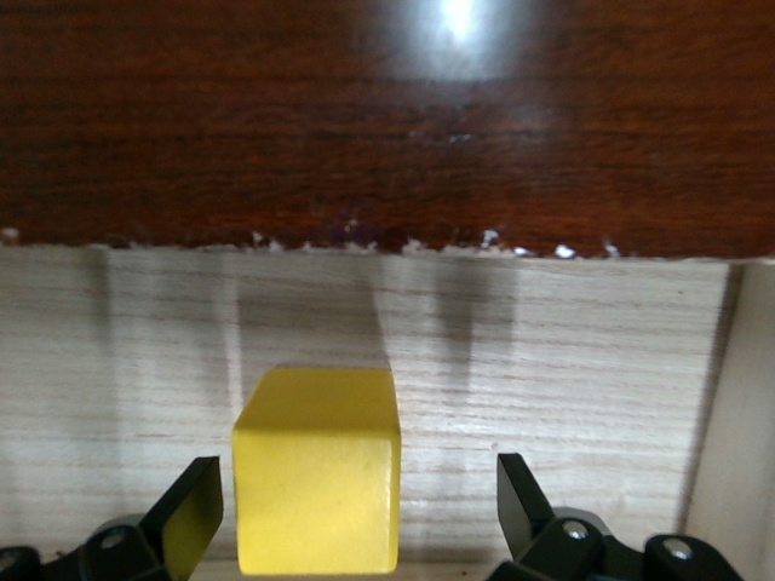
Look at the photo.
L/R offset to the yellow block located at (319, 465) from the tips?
10 mm to the left
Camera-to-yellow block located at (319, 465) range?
132 mm
